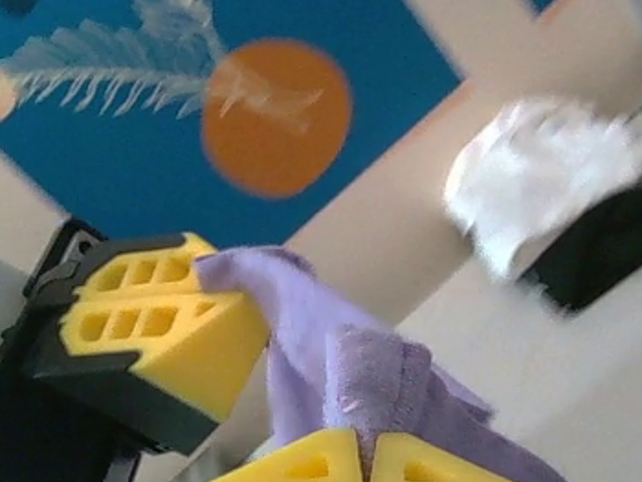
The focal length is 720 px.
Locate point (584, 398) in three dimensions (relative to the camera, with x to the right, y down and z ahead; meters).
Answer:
(0.196, 0.117, 0.528)

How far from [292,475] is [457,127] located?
758mm

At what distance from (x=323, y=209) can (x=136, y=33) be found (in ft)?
0.86

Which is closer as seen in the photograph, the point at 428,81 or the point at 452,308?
the point at 452,308

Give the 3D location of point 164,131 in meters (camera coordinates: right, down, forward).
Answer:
(-0.156, -0.111, 0.729)

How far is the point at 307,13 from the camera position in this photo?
72.9cm

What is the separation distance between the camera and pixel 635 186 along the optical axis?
58.7cm

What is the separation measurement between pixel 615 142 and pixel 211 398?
516 millimetres

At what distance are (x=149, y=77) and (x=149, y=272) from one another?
517mm

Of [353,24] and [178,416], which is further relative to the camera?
[353,24]

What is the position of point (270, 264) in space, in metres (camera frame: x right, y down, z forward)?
(-0.014, 0.006, 0.199)

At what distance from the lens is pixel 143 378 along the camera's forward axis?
20.7 centimetres

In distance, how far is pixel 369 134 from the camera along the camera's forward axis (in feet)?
2.56

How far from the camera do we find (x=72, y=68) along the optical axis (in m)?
0.69

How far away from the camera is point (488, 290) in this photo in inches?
27.79

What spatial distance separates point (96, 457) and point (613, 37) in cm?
77.6

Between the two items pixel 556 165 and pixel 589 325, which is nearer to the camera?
pixel 589 325

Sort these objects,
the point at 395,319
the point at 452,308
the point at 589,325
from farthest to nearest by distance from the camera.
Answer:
1. the point at 395,319
2. the point at 452,308
3. the point at 589,325

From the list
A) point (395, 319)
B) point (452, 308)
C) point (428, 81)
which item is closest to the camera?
point (452, 308)

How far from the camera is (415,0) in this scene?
2.468ft

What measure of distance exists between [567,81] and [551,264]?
31.7 cm

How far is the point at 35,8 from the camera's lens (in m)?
0.67

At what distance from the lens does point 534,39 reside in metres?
0.80
